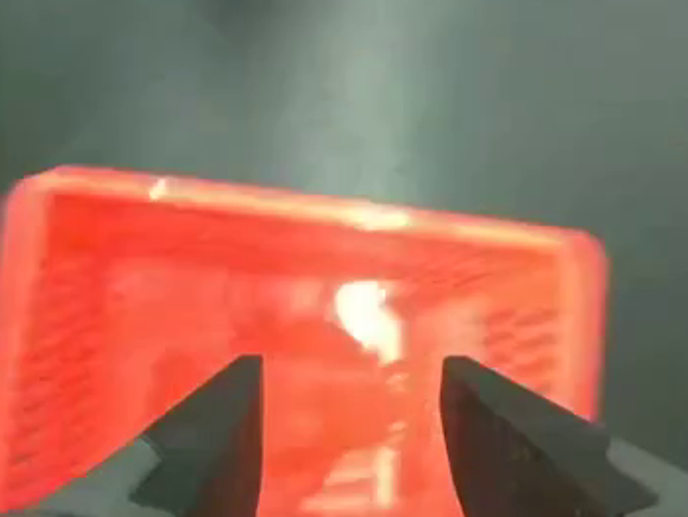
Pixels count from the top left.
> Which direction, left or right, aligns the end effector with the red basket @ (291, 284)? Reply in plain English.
Relative to the end effector, the red basket @ (291, 284) falls on the left.
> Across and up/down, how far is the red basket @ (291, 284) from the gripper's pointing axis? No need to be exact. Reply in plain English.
To line the gripper up with the red basket @ (291, 284) in its own frame, it should move 1 centimeter to the left and 3 centimeters down.
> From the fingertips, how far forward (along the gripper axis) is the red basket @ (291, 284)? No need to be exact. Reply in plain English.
Ignoring sideways offset, the red basket @ (291, 284) is ahead of the fingertips along the gripper's axis by 12 centimeters.
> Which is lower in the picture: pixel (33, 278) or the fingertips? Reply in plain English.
In the picture, the fingertips appear lower than pixel (33, 278).
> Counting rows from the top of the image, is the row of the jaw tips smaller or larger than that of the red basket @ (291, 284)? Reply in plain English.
The row number is larger for the jaw tips.
